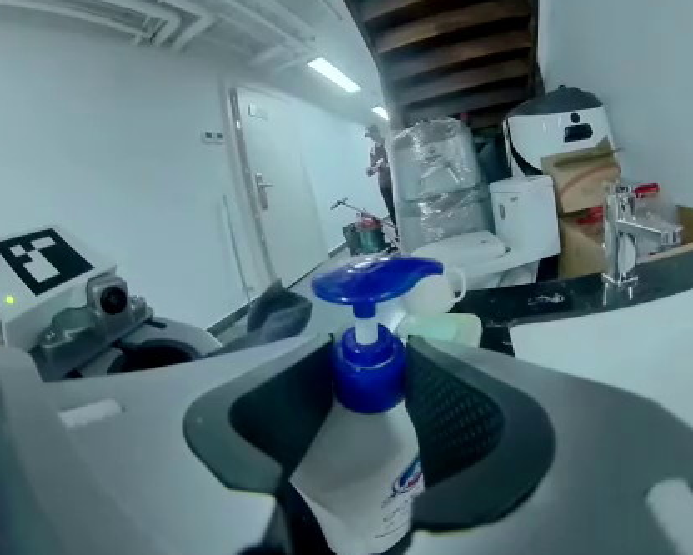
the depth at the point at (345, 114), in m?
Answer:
That's 3.575 m.
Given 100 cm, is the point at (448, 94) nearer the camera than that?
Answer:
No
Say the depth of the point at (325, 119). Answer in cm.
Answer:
310.8 cm from the camera.
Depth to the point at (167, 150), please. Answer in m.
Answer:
Roughly 1.448 m.
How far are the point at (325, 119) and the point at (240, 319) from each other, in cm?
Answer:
282.0 cm or so.
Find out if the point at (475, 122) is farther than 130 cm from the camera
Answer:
Yes
